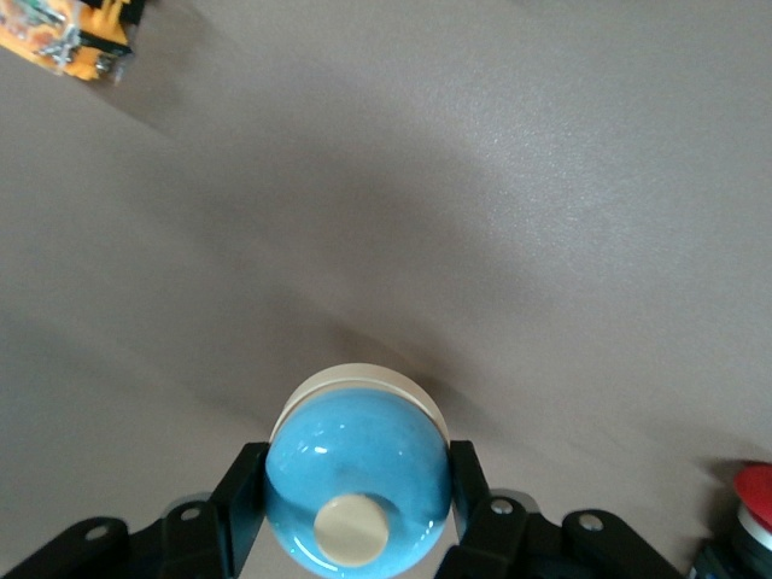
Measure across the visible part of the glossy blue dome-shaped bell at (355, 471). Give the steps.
Real span ≈ 5.4 cm
Endpoints: (265, 471), (450, 471)
Apparent span = 450 - 265 = 185 px
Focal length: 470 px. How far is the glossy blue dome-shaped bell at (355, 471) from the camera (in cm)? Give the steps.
Depth = focal length × real span / apparent span = 470 × 5.4 / 185 = 13.7 cm
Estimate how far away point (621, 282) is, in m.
0.170
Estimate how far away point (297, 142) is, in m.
0.169
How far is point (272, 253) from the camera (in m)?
0.179
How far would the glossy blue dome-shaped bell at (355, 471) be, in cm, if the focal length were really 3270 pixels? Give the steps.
Depth = focal length × real span / apparent span = 3270 × 5.4 / 185 = 95.4 cm
